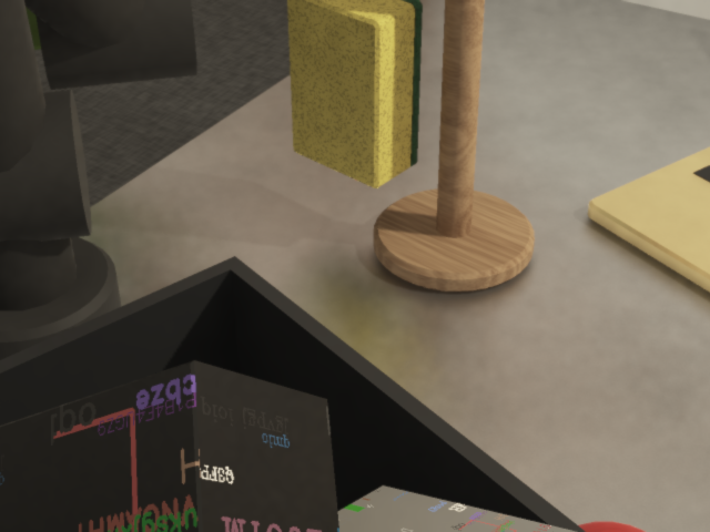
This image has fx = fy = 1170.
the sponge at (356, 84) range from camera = 66.8 cm
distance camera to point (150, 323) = 49.3 cm
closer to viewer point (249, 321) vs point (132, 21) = point (249, 321)
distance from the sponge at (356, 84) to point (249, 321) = 20.5 cm
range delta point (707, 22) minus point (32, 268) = 38.8 cm
